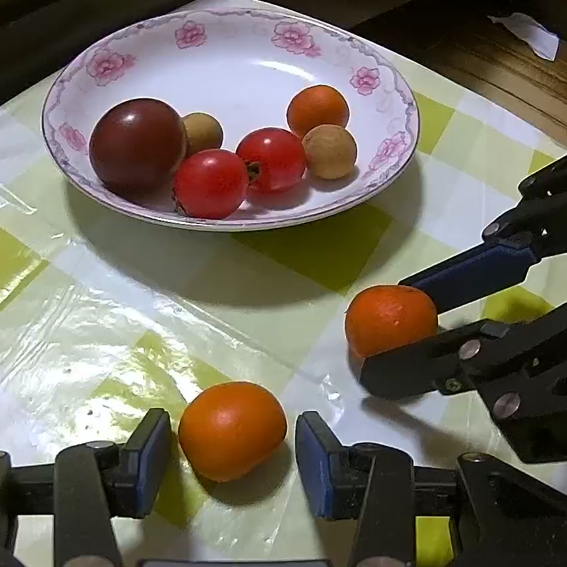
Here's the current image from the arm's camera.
Would a student be correct in claiming the camera is closer to the smooth orange fruit at (231, 430) than to the small orange at (318, 111)?
1. no
2. yes
-> 2
If the items were listed from top to bottom as they appear in the image, would the dark tomato at (138, 146) come after the smooth orange fruit at (231, 430)?
1. no
2. yes
-> 1
If this photo were flipped top to bottom, would the small orange at (318, 111) appear to the left or right of the dark tomato at (138, 146)?
1. right
2. left
-> 1
Assuming grippers parked at each side edge of the image and the closer one picks things up, will the right gripper pick up the dark tomato at (138, 146)?
1. no
2. yes
-> 1
If the arm drove the camera straight at either of the small orange at (318, 111) or the smooth orange fruit at (231, 430) at the same speed, which would leave less time to stop before impact?
1. the smooth orange fruit
2. the small orange
-> 1
